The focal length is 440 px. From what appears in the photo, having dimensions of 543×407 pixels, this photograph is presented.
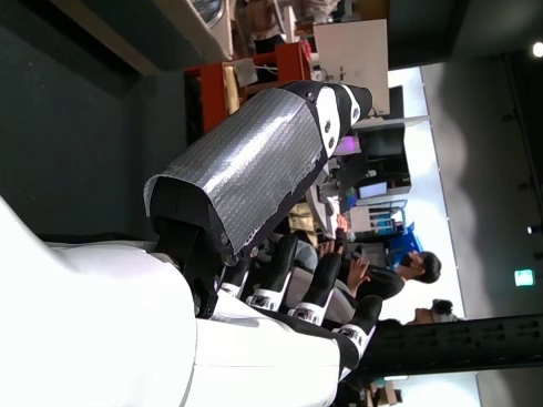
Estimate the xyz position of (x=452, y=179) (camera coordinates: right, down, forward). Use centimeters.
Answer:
(228.3, -30.9, 538.5)

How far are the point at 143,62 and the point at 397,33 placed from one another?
18.892ft

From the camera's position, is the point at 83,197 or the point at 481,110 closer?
the point at 83,197

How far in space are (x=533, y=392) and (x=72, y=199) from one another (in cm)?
616.9

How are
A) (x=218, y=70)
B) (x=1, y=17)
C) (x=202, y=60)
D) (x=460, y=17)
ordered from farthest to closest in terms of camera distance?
(x=460, y=17) → (x=218, y=70) → (x=202, y=60) → (x=1, y=17)

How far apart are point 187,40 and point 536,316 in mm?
401

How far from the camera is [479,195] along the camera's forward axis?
5.313 meters

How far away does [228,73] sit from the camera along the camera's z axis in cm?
156.1

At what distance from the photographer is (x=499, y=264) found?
5210 mm

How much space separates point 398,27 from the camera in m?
5.377

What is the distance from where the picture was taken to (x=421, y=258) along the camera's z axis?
2.721 m

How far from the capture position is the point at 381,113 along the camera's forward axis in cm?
211.7

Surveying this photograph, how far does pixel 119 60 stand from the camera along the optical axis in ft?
1.359

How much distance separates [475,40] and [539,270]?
292.7 cm

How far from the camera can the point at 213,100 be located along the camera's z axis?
152.4 cm

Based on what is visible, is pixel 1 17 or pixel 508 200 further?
pixel 508 200

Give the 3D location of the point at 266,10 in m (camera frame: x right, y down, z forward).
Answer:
(-0.027, -1.050, 2.330)

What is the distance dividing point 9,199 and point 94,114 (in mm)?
120

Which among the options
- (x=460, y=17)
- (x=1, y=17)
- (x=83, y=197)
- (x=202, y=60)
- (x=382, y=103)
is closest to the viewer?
(x=1, y=17)

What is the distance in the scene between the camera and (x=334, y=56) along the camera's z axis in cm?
202.6

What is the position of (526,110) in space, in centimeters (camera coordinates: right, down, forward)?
(321.3, -117.2, 528.6)

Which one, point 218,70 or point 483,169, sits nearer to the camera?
point 218,70

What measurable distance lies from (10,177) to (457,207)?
5.649m
